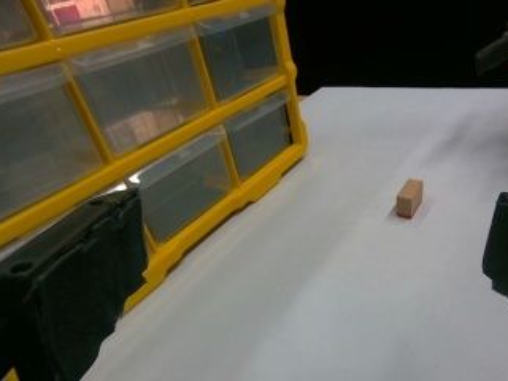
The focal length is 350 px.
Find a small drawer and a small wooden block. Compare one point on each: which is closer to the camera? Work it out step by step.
Small drawer: at (138, 78), depth ≈ 28.7 cm
Small wooden block: at (410, 196), depth ≈ 32.8 cm
Comparison: 28.7 < 32.8
Closer: small drawer
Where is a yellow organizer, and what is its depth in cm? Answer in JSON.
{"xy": [113, 96], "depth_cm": 27.3}
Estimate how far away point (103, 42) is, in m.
0.254
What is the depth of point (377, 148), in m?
0.476
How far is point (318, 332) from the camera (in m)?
0.249
